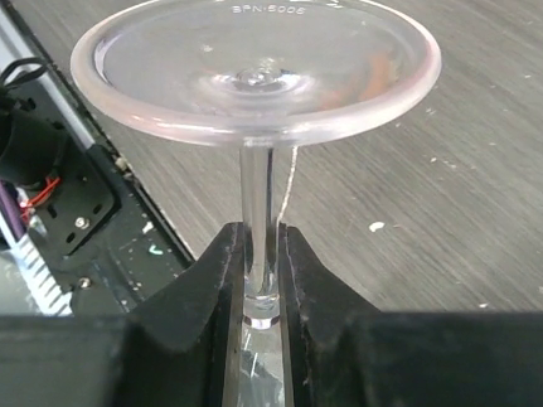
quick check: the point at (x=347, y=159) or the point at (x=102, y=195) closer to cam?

the point at (x=347, y=159)

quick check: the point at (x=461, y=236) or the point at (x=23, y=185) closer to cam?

the point at (x=461, y=236)

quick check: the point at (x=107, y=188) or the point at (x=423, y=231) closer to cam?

the point at (x=423, y=231)

